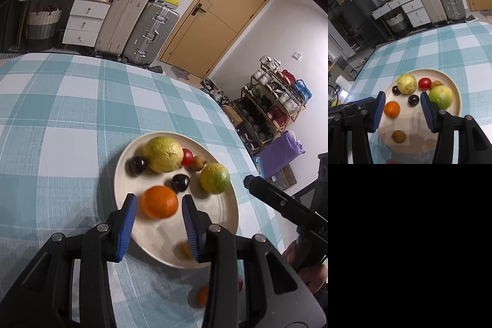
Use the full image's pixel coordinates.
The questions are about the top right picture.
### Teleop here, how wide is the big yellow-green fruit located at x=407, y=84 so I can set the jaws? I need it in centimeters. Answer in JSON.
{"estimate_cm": 4.6}

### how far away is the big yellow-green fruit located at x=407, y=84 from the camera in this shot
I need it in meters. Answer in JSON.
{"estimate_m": 0.204}

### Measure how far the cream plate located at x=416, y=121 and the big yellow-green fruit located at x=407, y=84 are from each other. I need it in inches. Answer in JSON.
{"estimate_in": 3.3}

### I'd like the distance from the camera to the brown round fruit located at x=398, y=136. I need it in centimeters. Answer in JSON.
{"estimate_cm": 15.2}

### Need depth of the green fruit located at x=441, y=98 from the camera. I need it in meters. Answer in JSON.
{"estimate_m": 0.140}

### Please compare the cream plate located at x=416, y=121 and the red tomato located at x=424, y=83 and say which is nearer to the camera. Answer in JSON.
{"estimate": "cream plate"}

